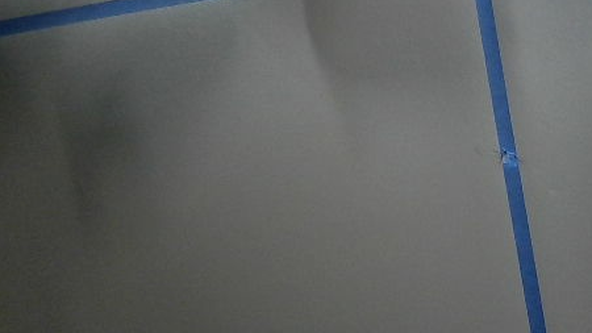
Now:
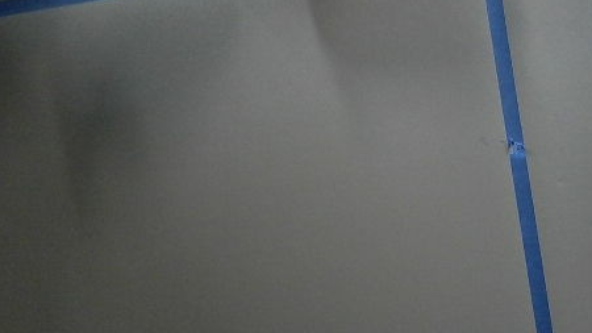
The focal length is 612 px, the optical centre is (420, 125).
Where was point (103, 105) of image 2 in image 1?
[106, 120]
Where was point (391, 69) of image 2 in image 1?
[386, 81]
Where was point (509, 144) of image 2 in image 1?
[502, 153]
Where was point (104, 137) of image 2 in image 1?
[108, 151]
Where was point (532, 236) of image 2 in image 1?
[525, 243]
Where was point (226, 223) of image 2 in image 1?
[227, 233]
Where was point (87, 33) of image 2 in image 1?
[90, 50]
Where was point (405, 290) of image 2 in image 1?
[402, 297]
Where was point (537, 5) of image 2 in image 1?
[527, 18]
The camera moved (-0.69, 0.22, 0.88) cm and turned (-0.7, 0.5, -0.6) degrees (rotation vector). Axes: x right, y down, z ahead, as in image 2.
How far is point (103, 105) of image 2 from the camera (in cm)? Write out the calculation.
In image 1: (106, 120)
Lens distortion: small
Without the rotation = (106, 120) rotated by (0.7, -0.5, 0.6) degrees = (99, 109)
Disparity in x = 99 - 103 = -4 px, too small to triangulate
Depth: about 37.9 cm
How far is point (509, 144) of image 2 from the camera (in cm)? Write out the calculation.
In image 1: (502, 153)
Lens distortion: small
Without the rotation = (502, 153) rotated by (0.7, -0.5, 0.6) degrees = (496, 146)
Disparity in x = 496 - 509 = -13 px
Pixels from centre = 496 - 420 = 76 px
Depth = (focal length * move right - pixels from centre * move ahead) / disparity = (612 * (-0.69) - 76 * 0.88) / (-13) = (-422.28 - 66.88) / (-13) = -489.16 / (-13) = 37.6 cm
